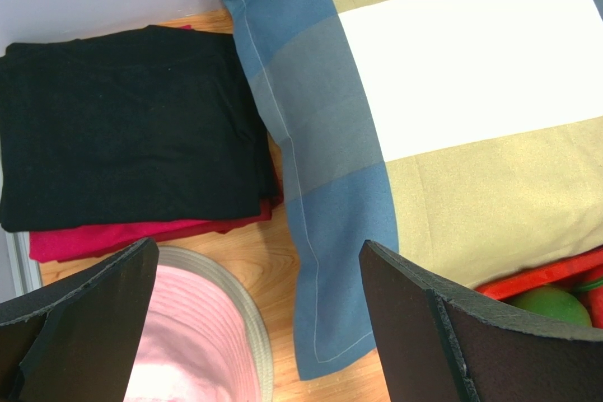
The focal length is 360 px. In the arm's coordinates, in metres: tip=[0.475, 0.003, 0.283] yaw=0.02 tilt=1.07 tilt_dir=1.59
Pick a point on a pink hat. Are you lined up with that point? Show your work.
Pink hat: pixel (204, 356)
Going straight down, the gripper lands at: (261, 267)
Error right in the image ≈ -0.046 m
Error up in the image ≈ -0.075 m
Image right, in the arm's axes = (cos(yaw), sin(yaw)) = (cos(0.02), sin(0.02)) = (1.000, 0.020)
Image up, in the arm's axes = (-sin(yaw), cos(yaw)) = (-0.020, 1.000)
Move = error right · image right + error up · image up = -0.046 · (1.000, 0.020) + (-0.075) · (-0.020, 1.000) = (-0.044, -0.076) m
New position = tip + move = (0.475, 0.003) + (-0.044, -0.076) = (0.431, -0.073) m
Length of the move = √((-0.044)² + (-0.076)²) = 0.088 m
Lined up (within 0.02 m)? 0.088 ≥ 0.02, so no
